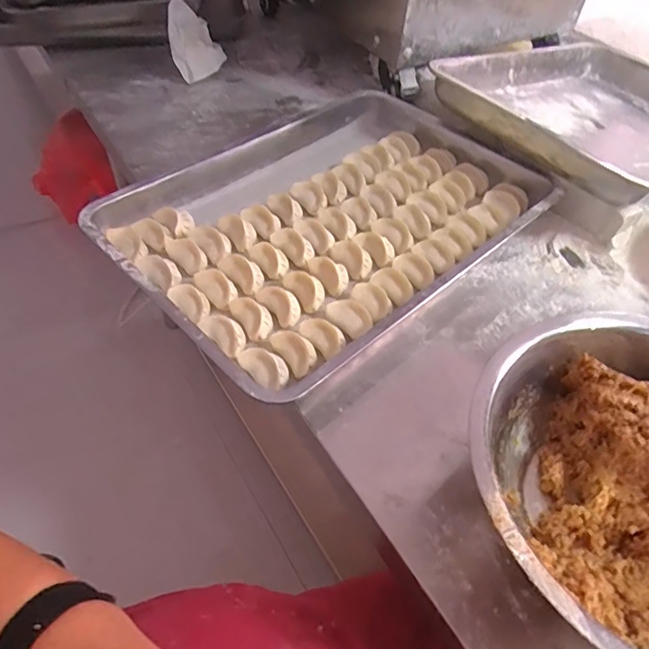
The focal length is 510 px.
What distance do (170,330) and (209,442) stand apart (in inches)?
11.82

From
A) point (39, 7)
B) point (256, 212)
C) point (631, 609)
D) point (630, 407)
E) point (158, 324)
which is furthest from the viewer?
point (158, 324)

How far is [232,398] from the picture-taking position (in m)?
1.208

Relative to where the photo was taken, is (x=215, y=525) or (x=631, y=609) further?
(x=215, y=525)

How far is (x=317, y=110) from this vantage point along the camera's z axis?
755 millimetres

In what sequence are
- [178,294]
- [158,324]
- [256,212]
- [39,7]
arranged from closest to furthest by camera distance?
[178,294], [256,212], [39,7], [158,324]

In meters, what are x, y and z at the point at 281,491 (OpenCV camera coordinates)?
(-0.102, 0.394, 1.205)

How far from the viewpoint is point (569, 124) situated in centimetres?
79.2

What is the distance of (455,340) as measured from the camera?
53.2 centimetres

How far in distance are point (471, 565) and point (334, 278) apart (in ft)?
0.976

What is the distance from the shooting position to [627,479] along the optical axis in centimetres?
39.1

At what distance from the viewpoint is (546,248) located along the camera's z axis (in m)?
0.637

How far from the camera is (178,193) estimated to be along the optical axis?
62.0cm

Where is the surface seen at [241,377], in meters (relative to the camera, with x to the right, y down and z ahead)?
(-0.070, 0.045, 0.427)

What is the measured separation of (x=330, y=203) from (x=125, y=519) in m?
1.129

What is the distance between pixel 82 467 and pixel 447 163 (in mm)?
1202

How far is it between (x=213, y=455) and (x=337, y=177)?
0.850m

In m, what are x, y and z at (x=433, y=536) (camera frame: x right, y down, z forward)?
(0.084, 0.165, 0.400)

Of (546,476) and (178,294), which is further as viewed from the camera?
(178,294)

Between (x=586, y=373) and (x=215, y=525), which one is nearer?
(x=586, y=373)

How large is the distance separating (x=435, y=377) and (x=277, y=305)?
0.575ft

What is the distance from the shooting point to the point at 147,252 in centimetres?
54.6

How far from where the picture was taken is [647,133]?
2.720 ft
